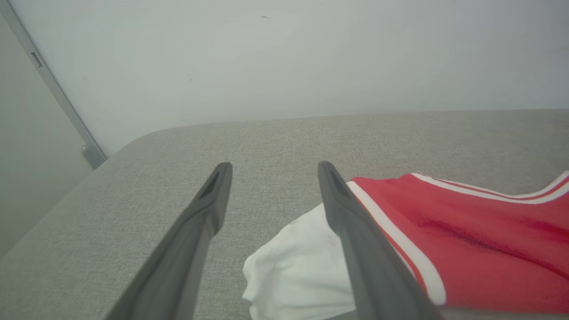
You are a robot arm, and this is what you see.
- the camera and the surface at 211,46 less than 1000 mm apart?
- Yes
- I'm trying to tell which is farther from the camera, the surface at 371,157 or the surface at 465,244.
- The surface at 371,157
- From the surface at 426,242, how far is the surface at 465,244?
- 30 mm
- I want to know how far the surface at 447,253 is from the surface at 371,157.
- 143 mm
- Range to the surface at 85,166?
- 667 mm
- Which of the surface at 447,253 or the surface at 234,291 is the shorter distance from the camera?
- The surface at 447,253
- how far the surface at 234,291 from the surface at 85,166
- 769 mm
- What's the camera depth reading for the surface at 426,242?
- 151 mm
